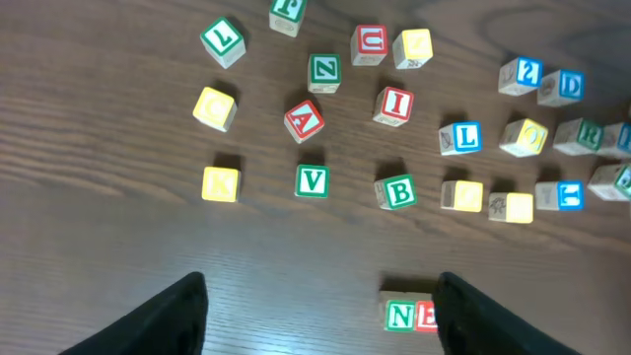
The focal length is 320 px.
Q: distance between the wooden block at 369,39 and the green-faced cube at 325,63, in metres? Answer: roughly 0.052 m
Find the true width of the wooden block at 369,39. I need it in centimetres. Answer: roughly 3.7 cm
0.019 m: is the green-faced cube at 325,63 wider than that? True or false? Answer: true
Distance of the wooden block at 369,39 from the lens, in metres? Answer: roughly 0.321 m
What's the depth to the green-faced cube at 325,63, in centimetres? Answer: roughly 31.4 cm
